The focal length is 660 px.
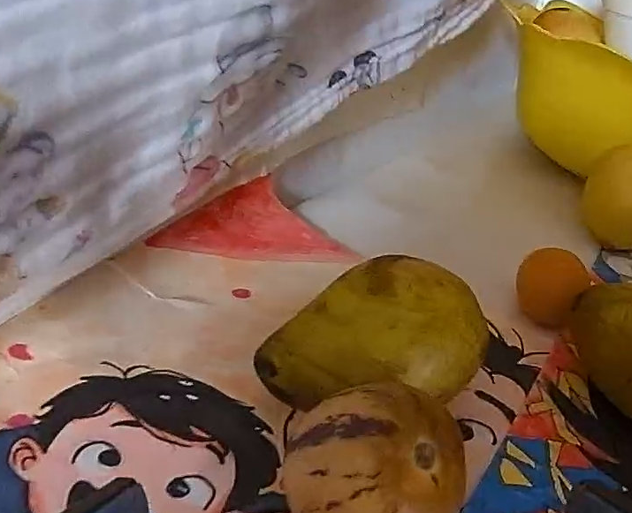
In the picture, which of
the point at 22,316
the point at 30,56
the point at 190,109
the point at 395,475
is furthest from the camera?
the point at 22,316

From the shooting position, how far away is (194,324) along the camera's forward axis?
0.791ft

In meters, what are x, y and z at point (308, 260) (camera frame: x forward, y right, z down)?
(0.291, -0.003, 0.002)

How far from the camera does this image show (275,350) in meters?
0.192

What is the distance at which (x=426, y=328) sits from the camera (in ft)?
0.617

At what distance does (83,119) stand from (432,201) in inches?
9.52

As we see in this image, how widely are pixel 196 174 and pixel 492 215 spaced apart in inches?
7.62

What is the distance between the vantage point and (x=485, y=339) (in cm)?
20.2

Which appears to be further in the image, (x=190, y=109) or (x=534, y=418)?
(x=534, y=418)

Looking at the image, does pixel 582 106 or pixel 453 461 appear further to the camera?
pixel 582 106

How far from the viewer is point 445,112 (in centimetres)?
44.6

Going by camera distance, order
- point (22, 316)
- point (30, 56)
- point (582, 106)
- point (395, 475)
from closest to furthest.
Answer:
point (30, 56) → point (395, 475) → point (22, 316) → point (582, 106)

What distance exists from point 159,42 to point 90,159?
0.035m

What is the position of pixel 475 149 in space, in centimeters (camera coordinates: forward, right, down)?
(42.8, 10.6, -7.3)

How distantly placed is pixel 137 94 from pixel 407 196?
217mm

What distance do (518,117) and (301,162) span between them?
0.186 meters

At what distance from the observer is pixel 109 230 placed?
19.1 cm

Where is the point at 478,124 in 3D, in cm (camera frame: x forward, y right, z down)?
(46.2, 11.7, -9.8)

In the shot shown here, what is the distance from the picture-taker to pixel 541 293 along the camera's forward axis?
0.265 metres

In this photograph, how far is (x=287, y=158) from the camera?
0.304 meters

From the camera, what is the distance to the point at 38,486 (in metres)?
0.167

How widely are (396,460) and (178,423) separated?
81 mm

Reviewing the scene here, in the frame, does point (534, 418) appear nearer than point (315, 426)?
No
